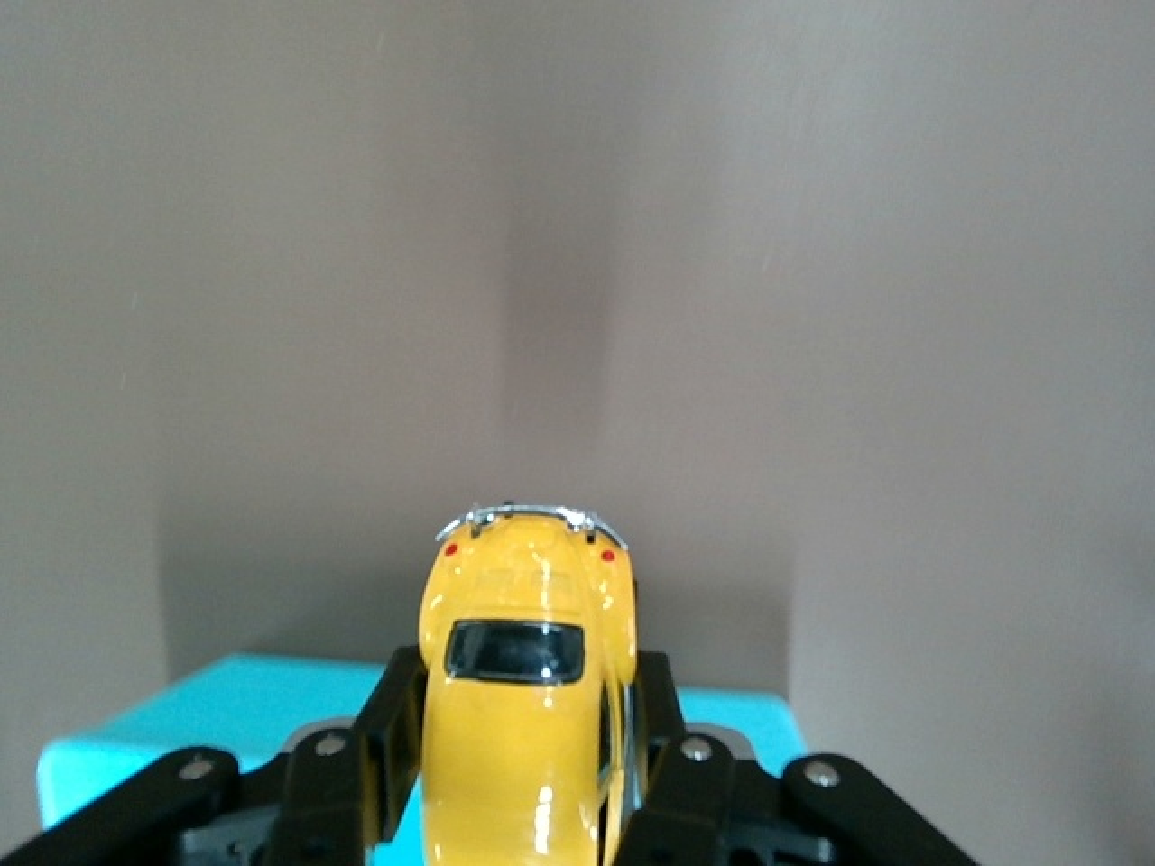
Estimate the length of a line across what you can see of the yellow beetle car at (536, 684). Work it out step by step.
True size ≈ 4.1 cm
Edge pixels: (428, 684), (630, 684)
Size in pixels = 630 - 428 = 202 px
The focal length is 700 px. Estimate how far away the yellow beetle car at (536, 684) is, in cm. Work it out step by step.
Distance = focal length × true size / size in pixels = 700 × 4.1 / 202 = 14.2 cm
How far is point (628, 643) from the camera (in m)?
0.143
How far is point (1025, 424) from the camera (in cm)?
29.8
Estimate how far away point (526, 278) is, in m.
0.322
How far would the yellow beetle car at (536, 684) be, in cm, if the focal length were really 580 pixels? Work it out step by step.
Distance = focal length × true size / size in pixels = 580 × 4.1 / 202 = 11.8 cm
